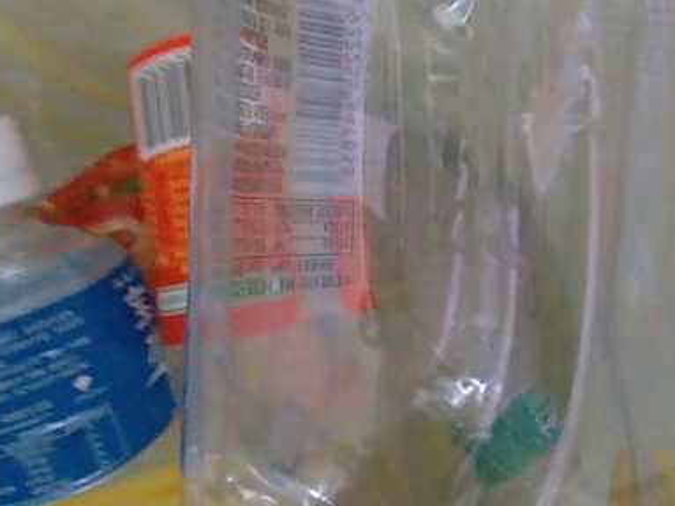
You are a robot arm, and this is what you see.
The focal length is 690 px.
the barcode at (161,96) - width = 0.5 inches.
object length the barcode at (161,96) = 0.9 inches.
